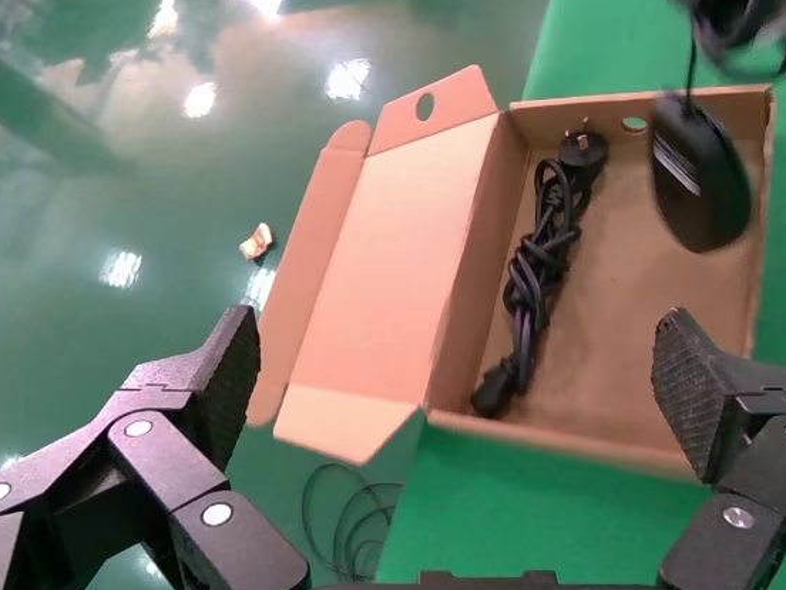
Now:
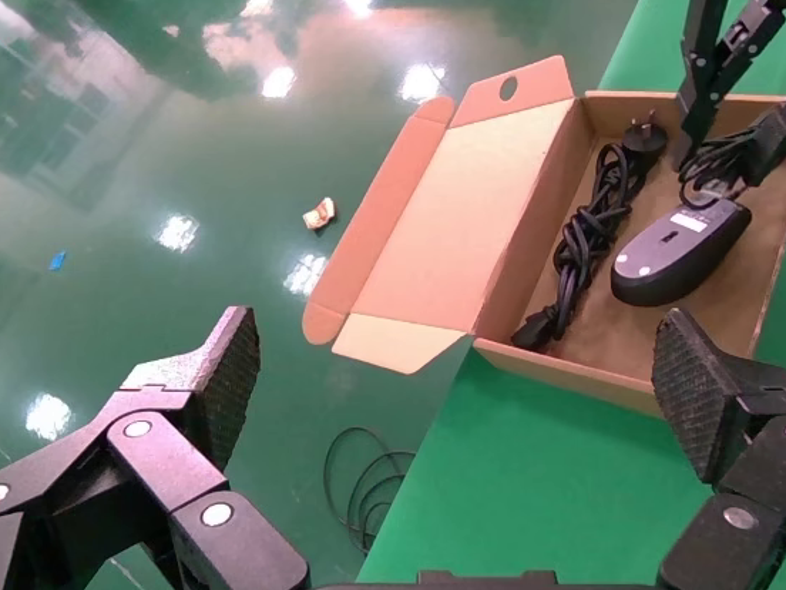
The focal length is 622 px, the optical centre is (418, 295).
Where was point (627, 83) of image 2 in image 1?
[554, 85]
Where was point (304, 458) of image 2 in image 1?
[281, 499]
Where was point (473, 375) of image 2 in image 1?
[434, 447]
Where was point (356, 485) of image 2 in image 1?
[340, 520]
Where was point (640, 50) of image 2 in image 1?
[562, 45]
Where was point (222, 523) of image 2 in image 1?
on the gripper
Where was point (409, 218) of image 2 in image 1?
[338, 267]
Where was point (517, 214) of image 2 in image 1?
[455, 255]
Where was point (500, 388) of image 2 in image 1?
[465, 458]
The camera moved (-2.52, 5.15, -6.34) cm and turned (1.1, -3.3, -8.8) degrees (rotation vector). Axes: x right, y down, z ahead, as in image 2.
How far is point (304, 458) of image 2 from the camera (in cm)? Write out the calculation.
In image 1: (281, 499)
Lens distortion: small
Corrected for the turn = (281, 499) rotated by (-1.1, 3.3, 8.8) degrees = (287, 489)
Disparity in y = 489 − 458 = 31 px
Pixels from centre = 489 − 295 = 194 px
Depth = (focal length × move down − pixels from centre × move ahead) / disparity = (622 × 5.15 − 194 × (-6.34)) / 31 = (3203.3 − (-1229.96)) / 31 = 4433.26 / 31 = 143.0 cm
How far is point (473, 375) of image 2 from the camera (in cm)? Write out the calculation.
In image 1: (434, 447)
Lens distortion: small
Corrected for the turn = (434, 447) rotated by (-1.1, 3.3, 8.8) degrees = (445, 463)
Disparity in y = 463 − 375 = 88 px
Pixels from centre = 463 − 295 = 168 px
Depth = (focal length × move down − pixels from centre × move ahead) / disparity = (622 × 5.15 − 168 × (-6.34)) / 88 = (3203.3 − (-1065.12)) / 88 = 4268.42 / 88 = 48.5 cm
